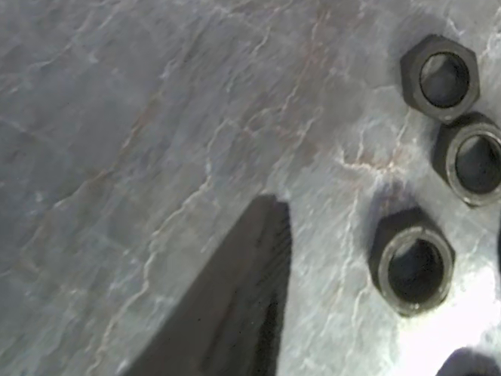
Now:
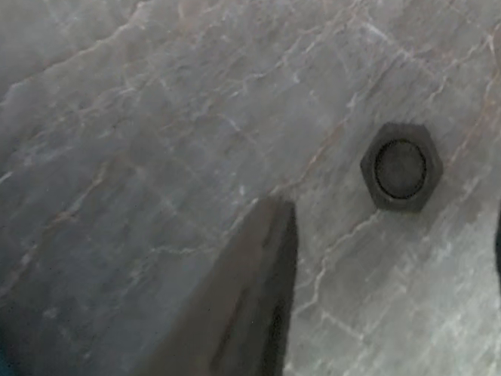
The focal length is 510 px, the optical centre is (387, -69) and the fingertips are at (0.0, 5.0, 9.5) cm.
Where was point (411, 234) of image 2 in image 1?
[246, 192]
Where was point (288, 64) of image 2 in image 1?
[81, 44]
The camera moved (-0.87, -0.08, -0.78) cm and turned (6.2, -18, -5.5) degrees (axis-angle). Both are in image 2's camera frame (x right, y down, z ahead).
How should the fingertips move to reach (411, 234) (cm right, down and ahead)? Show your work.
Same point in image 1: (246, 192)
Lens distortion: small
With the camera's turn undone = (246, 192) rotated by (-6.2, 18, 5.5) degrees = (379, 245)
Shift in x = 379 - 411 = -32 px
Pixels from centre = 379 - 387 = -8 px
Depth = (focal length * move right - pixels from centre * move ahead) / shift = (510 * (-0.87) - (-8) * (-0.78)) / (-32) = (-443.7 - 6.24) / (-32) = -449.94 / (-32) = 14.1 cm
Right of the camera: about 0.7 cm
Down from the camera: about 7.9 cm
Offset = (right, down, depth) - fingertips = (0.7, 7.9, 14.1) - (0.0, 5.0, 9.5) = (0.7, 2.9, 4.6) cm
If I closed now, would that point be between the fingertips? no
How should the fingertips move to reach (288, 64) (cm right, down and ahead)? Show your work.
Same point in image 1: (81, 44)
Lens distortion: small
With the camera's turn undone = (81, 44) rotated by (-6.2, 18, 5.5) degrees = (254, 66)
Shift in x = 254 - 288 = -34 px
Pixels from centre = 254 - 387 = -133 px
Depth = (focal length * move right - pixels from centre * move ahead) / shift = (510 * (-0.87) - (-133) * (-0.78)) / (-34) = (-443.7 - 103.74) / (-34) = -547.44 / (-34) = 16.1 cm
Right of the camera: about -3.1 cm
Down from the camera: about 3.9 cm
Offset = (right, down, depth) - fingertips = (-3.1, 3.9, 16.1) - (0.0, 5.0, 9.5) = (-3.1, -1.1, 6.6) cm
If I closed now, would that point be between the fingertips? no
